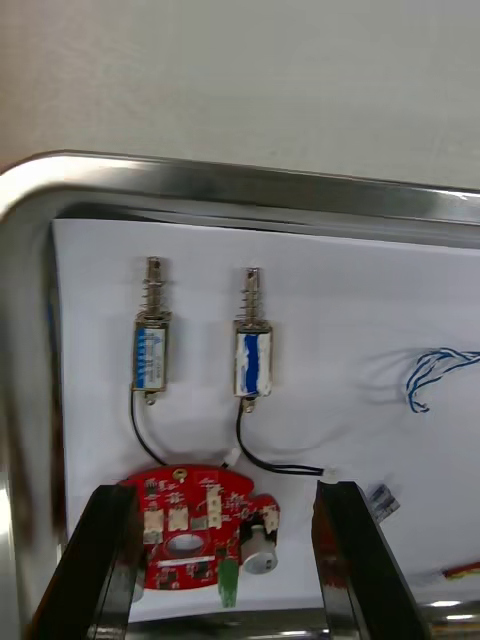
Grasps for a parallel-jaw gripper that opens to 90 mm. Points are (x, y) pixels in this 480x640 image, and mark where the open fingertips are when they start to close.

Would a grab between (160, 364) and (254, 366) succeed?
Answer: No

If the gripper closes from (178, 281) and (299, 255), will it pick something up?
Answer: No

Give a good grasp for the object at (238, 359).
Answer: [[208, 359], [295, 358]]

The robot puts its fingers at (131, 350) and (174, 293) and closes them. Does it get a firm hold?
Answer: No

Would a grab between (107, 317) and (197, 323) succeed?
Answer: Yes

